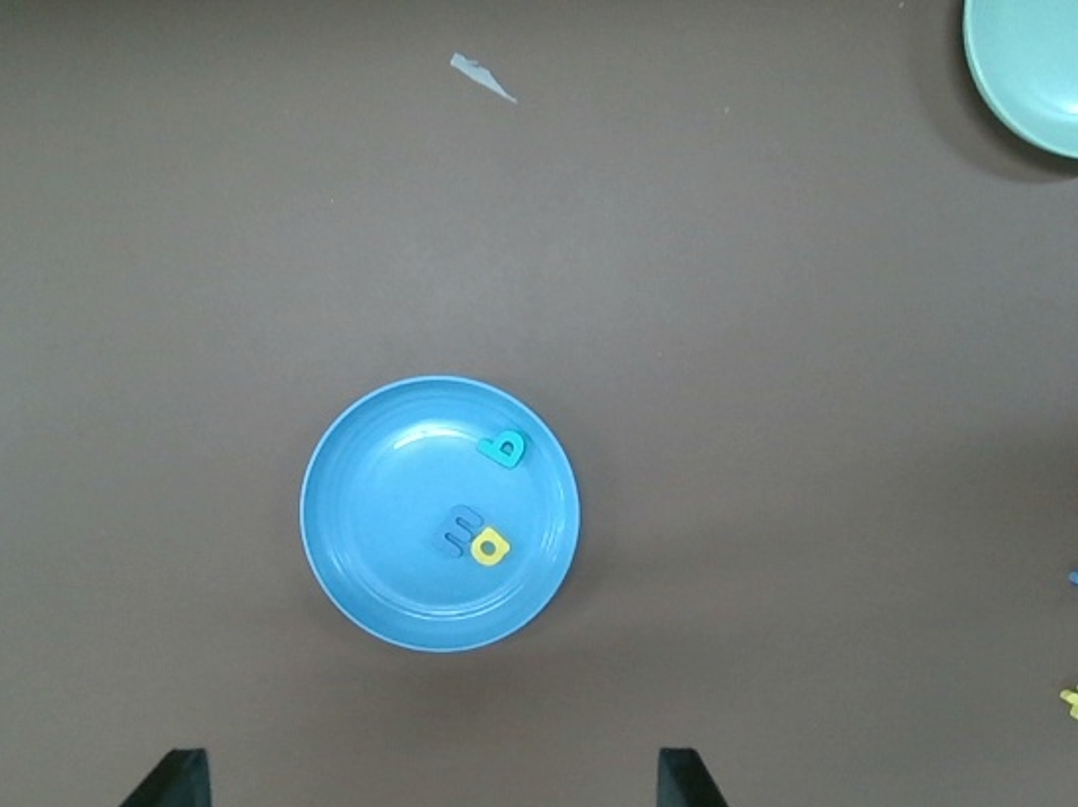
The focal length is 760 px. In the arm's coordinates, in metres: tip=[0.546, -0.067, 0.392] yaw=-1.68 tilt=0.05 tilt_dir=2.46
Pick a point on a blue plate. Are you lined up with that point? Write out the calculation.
Blue plate: at (441, 494)
Spot straight below the gripper: (484, 495)
Offset right in the picture ≈ -0.030 m
Offset up in the picture ≈ 0.002 m
Picture right, in the arm's axes = (cos(yaw), sin(yaw)) = (cos(-1.68), sin(-1.68)) = (-0.109, -0.994)
Picture up, in the arm's axes = (-sin(yaw), cos(yaw)) = (0.994, -0.109)
Move = offset right × picture right + offset up × picture up = -0.030 × (-0.109, -0.994) + 0.002 × (0.994, -0.109) = (0.005, 0.030) m
New position = tip + move = (0.546, -0.067) + (0.005, 0.030) = (0.551, -0.037) m
Distance to move = √(0.005² + 0.030²) = 0.030 m
Lined up (within 0.02 m)? 0.030 ≥ 0.02, so no
